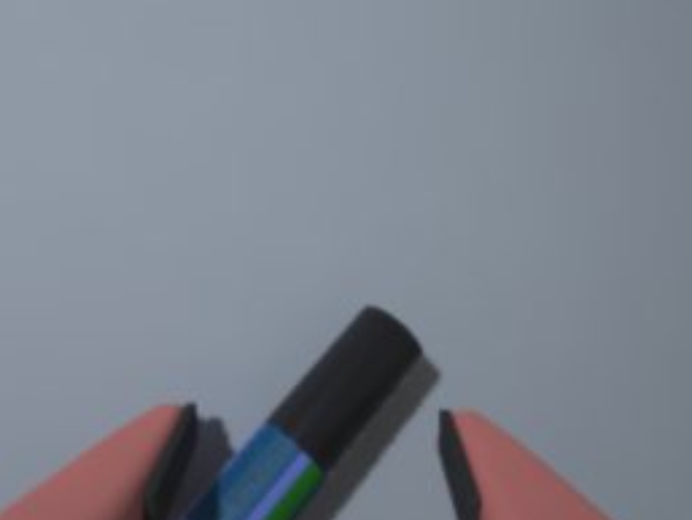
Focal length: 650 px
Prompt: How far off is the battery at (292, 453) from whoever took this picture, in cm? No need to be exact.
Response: Depth: 14 cm.

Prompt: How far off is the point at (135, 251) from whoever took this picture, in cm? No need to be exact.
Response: Depth: 15 cm.

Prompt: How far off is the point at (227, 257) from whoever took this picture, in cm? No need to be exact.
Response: Depth: 16 cm.

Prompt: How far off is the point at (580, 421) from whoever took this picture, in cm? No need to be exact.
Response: Depth: 19 cm.

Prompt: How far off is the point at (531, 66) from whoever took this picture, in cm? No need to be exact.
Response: Depth: 20 cm.

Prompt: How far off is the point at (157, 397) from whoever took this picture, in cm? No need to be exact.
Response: Depth: 15 cm.

